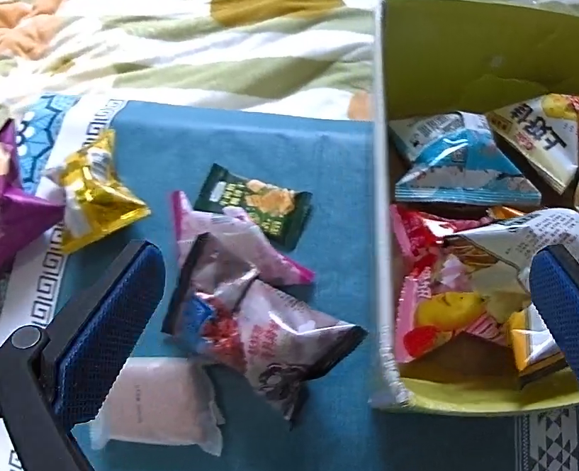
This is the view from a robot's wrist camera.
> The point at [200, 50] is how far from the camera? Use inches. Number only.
27.3
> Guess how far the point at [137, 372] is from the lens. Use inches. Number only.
11.9
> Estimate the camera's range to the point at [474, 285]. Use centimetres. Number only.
24.6
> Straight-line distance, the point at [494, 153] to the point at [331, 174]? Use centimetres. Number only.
15.2
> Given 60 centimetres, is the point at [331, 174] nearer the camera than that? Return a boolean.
true
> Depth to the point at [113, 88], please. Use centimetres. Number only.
67.4
